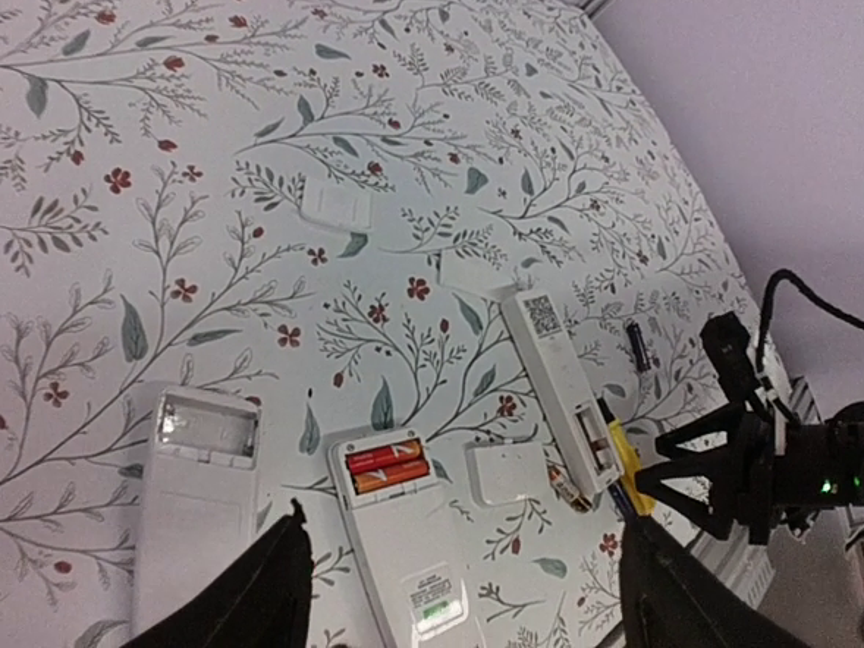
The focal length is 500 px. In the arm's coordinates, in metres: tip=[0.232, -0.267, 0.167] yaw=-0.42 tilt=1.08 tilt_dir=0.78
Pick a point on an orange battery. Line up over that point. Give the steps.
Orange battery: pixel (383, 478)
Where the gripper would land: (279, 535)
Error right in the picture ≈ 0.048 m
Error up in the picture ≈ 0.035 m
Picture right, in the arm's axes = (cos(yaw), sin(yaw)) = (cos(-0.42), sin(-0.42)) = (0.913, -0.408)
Picture up, in the arm's axes = (-sin(yaw), cos(yaw)) = (0.408, 0.913)
Move = error right × picture right + error up × picture up = 0.048 × (0.913, -0.408) + 0.035 × (0.408, 0.913) = (0.058, 0.012) m
Target = tip + move = (0.232, -0.267) + (0.058, 0.012) = (0.290, -0.255) m
Distance to move = √(0.058² + 0.012²) = 0.059 m
Already lined up (within 0.02 m)? 0.059 ≥ 0.02, so no
